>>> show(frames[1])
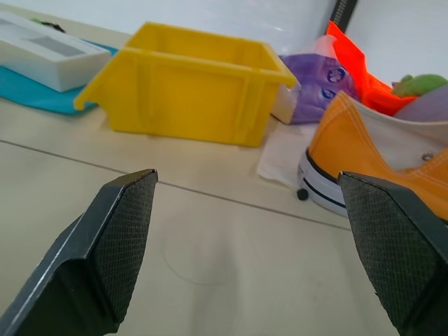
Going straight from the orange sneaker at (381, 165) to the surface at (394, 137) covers 3.9 centimetres.
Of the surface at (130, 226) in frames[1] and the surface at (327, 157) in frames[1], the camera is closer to the surface at (130, 226) in frames[1].
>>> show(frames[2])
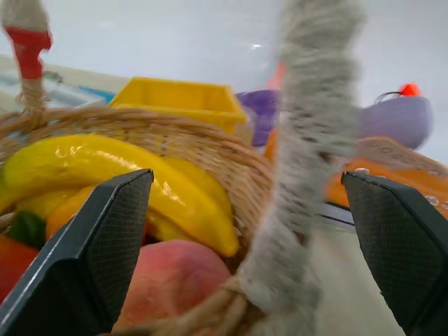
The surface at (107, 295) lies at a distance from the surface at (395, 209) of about 7.6 centimetres.
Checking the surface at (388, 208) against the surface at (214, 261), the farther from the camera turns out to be the surface at (214, 261).
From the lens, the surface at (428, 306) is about 6.2 centimetres away.
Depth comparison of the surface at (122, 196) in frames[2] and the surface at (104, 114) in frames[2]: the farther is the surface at (104, 114) in frames[2].
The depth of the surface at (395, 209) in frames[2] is 7.2 centimetres.
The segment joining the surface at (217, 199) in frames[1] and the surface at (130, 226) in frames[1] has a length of 15.1 centimetres.
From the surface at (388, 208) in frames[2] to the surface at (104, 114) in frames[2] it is 22.0 centimetres.
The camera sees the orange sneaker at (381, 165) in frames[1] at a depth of 22.4 centimetres.
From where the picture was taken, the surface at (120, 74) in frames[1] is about 22.7 centimetres away.
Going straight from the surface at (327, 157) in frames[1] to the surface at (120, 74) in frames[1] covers 18.5 centimetres.
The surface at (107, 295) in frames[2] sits 6.6 centimetres from the camera.
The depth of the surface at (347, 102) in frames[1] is 22.0 centimetres.
